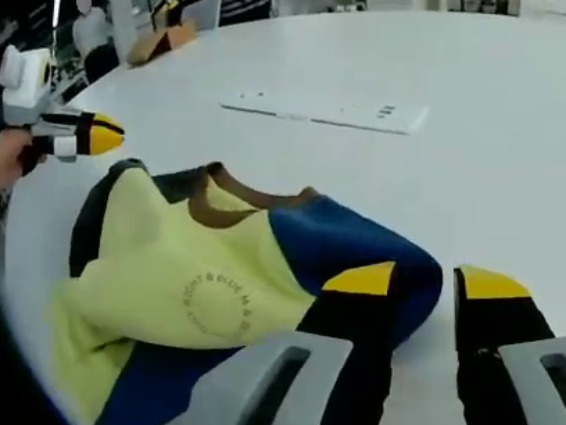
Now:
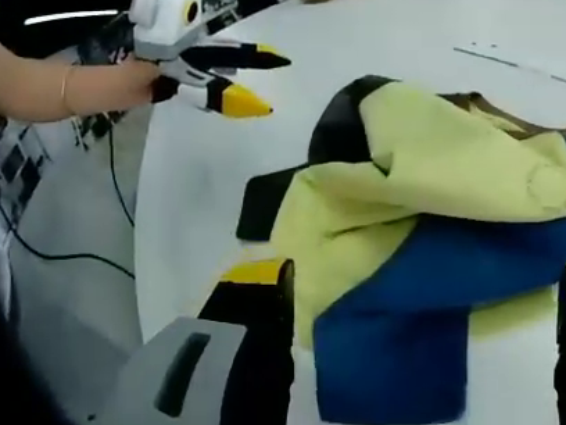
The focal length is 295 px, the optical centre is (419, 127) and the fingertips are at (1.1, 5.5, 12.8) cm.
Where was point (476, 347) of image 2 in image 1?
out of view
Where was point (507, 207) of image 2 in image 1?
[174, 335]
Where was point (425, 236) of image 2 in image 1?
[140, 360]
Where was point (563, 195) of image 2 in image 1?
[237, 317]
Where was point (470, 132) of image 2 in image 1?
[153, 233]
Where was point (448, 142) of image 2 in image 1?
[134, 248]
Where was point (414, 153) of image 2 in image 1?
[105, 267]
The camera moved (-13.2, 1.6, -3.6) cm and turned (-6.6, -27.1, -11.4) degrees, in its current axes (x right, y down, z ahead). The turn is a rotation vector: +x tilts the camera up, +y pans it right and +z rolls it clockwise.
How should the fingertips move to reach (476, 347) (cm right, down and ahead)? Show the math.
In image 1: out of view, so can't triangulate
Estimated depth: about 13.4 cm
Right of the camera: about 3.3 cm
Down from the camera: about 12.8 cm
From the fingertips = (right, down, depth) - fingertips = (3.3, 12.8, 13.4) - (1.1, 5.5, 12.8) = (2.2, 7.3, 0.6) cm
Between the fingers? no
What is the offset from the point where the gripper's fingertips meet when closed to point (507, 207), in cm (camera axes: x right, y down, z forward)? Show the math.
In image 1: (174, 335)
Lens distortion: too large to triangulate
Estimated depth: about 16.7 cm
Right of the camera: about 5.2 cm
Down from the camera: about 4.8 cm
From the fingertips = (right, down, depth) - fingertips = (5.2, 4.8, 16.7) - (1.1, 5.5, 12.8) = (4.1, -0.7, 3.9) cm
Between the fingers? no
